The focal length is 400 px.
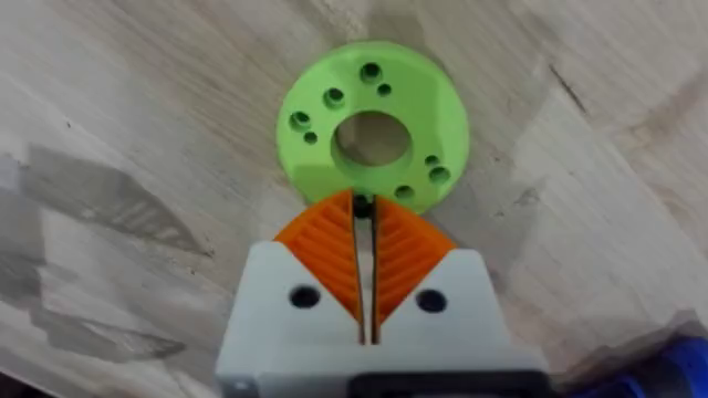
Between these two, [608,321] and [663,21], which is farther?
[608,321]

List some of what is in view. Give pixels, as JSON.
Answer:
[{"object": "lime-green ring", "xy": [372, 125]}]

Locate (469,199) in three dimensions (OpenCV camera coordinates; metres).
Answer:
(0.059, 0.003, 0.217)

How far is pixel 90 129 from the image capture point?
209 millimetres

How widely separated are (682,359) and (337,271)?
0.233 m

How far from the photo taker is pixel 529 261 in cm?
23.7

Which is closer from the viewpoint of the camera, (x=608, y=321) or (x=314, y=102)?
(x=314, y=102)

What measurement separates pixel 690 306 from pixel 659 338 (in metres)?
0.032

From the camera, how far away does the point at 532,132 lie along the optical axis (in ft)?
0.639

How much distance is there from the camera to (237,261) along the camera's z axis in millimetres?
252

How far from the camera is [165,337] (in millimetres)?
297

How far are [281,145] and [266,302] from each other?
0.080 metres

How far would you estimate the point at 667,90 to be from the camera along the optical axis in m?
0.180

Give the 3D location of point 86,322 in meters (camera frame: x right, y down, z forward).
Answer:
(-0.197, 0.094, 0.293)

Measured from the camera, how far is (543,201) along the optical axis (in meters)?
0.215

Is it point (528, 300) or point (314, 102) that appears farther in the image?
point (528, 300)

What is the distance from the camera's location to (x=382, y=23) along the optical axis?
17.3 centimetres

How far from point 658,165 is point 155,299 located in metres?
0.308
